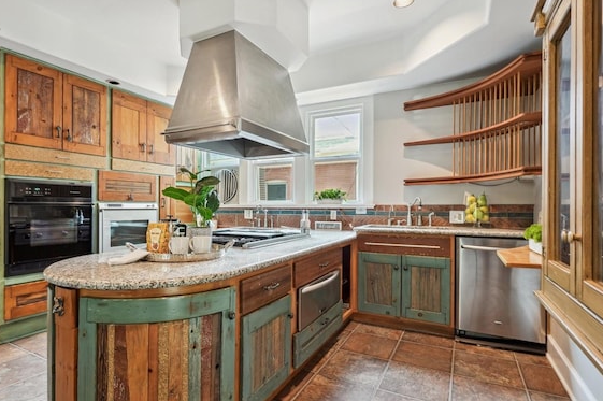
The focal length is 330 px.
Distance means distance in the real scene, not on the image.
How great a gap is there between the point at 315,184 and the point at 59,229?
2712 mm

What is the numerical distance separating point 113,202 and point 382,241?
2.78 meters

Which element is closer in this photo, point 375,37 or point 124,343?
point 124,343

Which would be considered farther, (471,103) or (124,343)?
(471,103)

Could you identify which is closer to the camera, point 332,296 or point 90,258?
point 90,258

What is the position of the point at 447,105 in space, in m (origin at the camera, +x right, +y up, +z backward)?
(1.50, 0.97, -3.38)

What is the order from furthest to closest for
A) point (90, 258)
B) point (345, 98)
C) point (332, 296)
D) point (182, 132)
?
1. point (345, 98)
2. point (332, 296)
3. point (182, 132)
4. point (90, 258)

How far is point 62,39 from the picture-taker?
2.78m

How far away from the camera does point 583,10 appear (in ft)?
3.39

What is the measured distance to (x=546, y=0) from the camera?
1.41 metres

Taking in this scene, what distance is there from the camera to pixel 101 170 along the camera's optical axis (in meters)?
3.30

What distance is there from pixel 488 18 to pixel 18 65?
12.1ft

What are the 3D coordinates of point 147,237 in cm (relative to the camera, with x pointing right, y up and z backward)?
(-76, -18, -159)

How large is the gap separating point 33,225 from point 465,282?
3721 mm

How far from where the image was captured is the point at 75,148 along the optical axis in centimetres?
306

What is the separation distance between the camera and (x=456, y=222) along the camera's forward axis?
3.30m

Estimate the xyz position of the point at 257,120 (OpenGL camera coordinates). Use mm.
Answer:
(-286, 515, -2100)

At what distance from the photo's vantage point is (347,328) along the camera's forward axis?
9.82 feet

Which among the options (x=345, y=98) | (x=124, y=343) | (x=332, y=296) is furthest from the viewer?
(x=345, y=98)

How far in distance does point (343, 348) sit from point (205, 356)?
1.53 metres

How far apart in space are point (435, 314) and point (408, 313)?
0.72 ft

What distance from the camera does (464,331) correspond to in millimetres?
2742

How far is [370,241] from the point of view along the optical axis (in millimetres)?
3032
